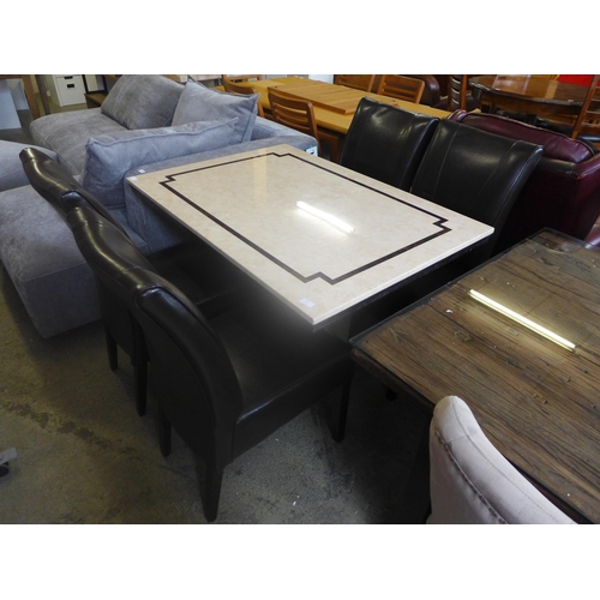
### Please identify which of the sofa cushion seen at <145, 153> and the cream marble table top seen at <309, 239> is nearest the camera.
the cream marble table top

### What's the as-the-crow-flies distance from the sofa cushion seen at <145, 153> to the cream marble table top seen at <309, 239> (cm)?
96.0 cm

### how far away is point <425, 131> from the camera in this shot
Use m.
2.413 m

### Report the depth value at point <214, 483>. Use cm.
172.9 cm

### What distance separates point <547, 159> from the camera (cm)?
213.5 cm

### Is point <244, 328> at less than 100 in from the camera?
yes

